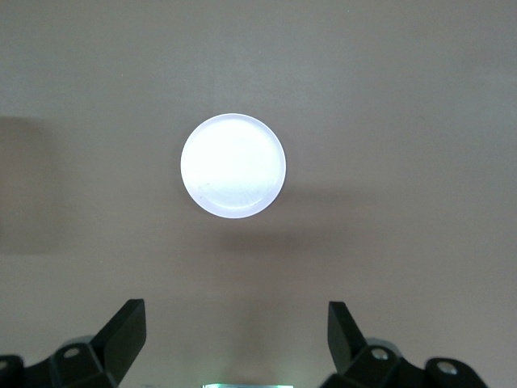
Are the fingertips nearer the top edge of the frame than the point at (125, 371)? yes
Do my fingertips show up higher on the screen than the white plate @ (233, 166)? no
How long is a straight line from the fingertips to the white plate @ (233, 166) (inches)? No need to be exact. 16 inches
